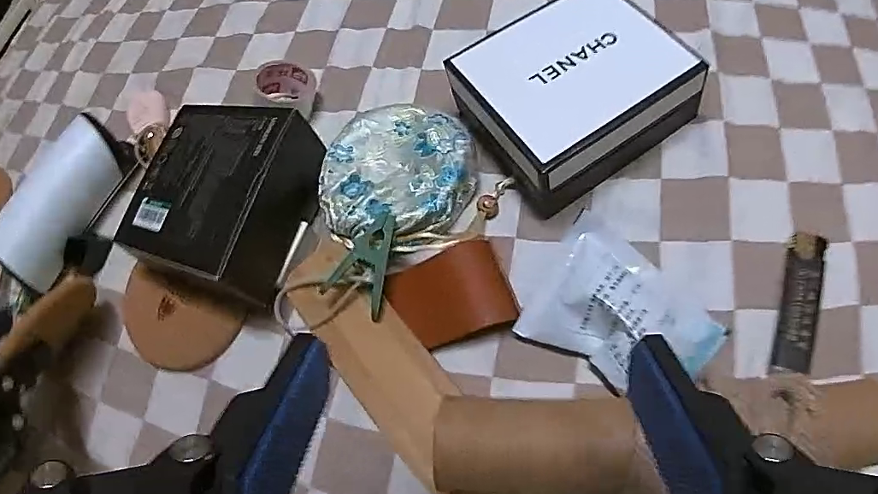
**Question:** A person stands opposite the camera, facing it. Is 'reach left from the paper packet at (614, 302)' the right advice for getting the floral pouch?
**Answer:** no

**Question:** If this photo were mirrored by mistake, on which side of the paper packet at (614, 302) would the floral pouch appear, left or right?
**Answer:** right

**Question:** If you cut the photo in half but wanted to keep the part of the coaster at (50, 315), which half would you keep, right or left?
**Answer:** left

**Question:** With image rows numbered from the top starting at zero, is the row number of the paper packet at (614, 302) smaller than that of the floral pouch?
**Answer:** no

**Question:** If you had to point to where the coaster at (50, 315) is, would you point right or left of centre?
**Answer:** left

